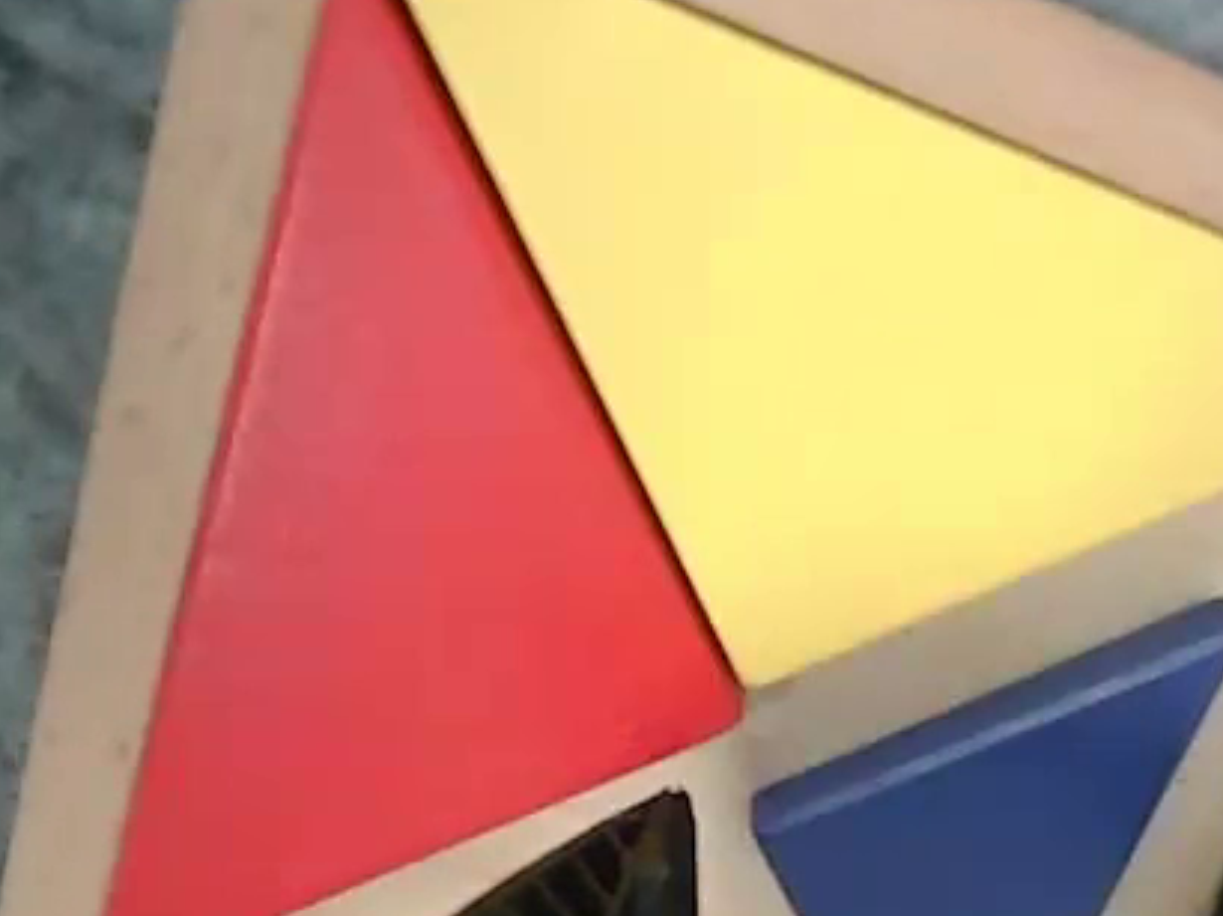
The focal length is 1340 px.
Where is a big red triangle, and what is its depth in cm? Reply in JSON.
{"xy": [368, 535], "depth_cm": 12.0}
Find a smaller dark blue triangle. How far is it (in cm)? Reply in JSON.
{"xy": [997, 807], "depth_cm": 13.3}
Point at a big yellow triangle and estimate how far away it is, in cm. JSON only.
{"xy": [851, 323], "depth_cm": 11.3}
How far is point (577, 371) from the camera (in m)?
0.116
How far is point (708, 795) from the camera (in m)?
0.136
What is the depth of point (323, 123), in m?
0.109
